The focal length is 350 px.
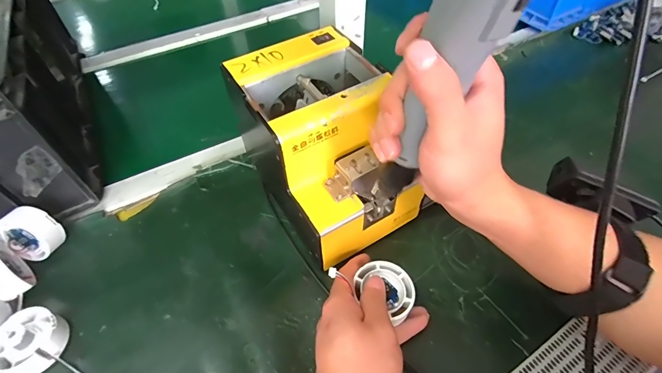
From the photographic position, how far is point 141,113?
115.9 cm

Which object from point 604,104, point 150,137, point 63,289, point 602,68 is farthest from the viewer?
point 150,137

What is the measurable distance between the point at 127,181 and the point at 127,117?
32.83 inches

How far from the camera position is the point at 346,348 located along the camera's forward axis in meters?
0.23

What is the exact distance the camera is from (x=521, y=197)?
232 mm

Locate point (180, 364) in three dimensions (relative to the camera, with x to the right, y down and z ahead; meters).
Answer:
(-0.133, 0.156, 0.304)

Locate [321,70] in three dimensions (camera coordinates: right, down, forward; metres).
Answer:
(-0.009, -0.119, 0.356)

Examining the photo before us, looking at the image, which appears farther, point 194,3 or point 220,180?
point 194,3

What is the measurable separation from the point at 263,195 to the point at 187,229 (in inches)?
3.65

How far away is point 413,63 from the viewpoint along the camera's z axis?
177 mm

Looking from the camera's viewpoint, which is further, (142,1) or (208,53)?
(208,53)

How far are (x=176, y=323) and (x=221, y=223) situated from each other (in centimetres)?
11.0

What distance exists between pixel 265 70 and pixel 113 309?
10.85 inches

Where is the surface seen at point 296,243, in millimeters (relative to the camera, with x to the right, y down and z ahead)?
(-37, 61, 373)

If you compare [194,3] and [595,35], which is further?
[194,3]

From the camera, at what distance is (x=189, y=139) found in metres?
1.28

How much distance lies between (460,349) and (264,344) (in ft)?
0.57

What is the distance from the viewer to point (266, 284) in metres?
0.34

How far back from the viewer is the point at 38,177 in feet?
1.18

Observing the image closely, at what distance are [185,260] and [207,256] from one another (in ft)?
0.08

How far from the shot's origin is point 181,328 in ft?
1.06

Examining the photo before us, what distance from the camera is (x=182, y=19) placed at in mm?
907

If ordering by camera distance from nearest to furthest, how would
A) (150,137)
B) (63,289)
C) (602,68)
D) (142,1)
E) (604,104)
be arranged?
1. (63,289)
2. (604,104)
3. (602,68)
4. (142,1)
5. (150,137)
